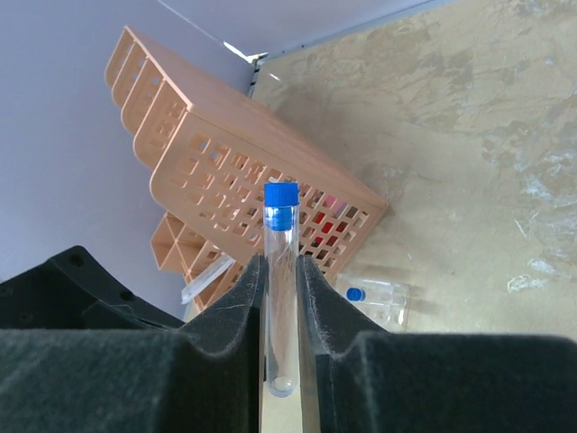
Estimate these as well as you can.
**Out of point (300,111) and point (570,269), which is closer in?**
point (570,269)

**How far apart are point (334,78) and point (299,98) in real space, point to point?**
3.0 inches

**From the camera, how far is point (42,285)?**
7.4 inches

**Tell me the distance from the viewpoint to point (334,78).**
24.1 inches

**So how far away from us is point (496,39) in this picture?**
17.0 inches

**Which has the lower depth value, point (359,257) or point (299,98)?**
point (359,257)

**I'm wondering how far point (300,111) is from point (42,285).**
20.8 inches

**Can you estimate how far point (359,257) is from point (570,269)?**
8.6 inches

